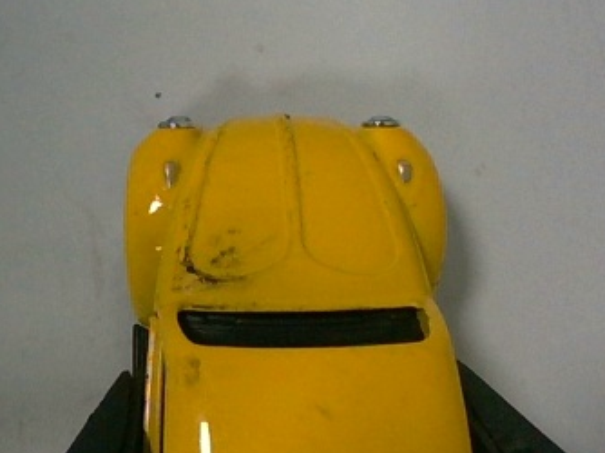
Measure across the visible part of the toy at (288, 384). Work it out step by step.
Physical size ≈ 3.7 cm
Endpoints: (145, 388), (458, 381)
Size in pixels = √((458 - 145)² + (388 - 381)²) = 313 px
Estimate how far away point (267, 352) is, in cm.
8.5
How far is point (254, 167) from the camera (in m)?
0.099
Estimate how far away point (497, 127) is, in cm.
13.3
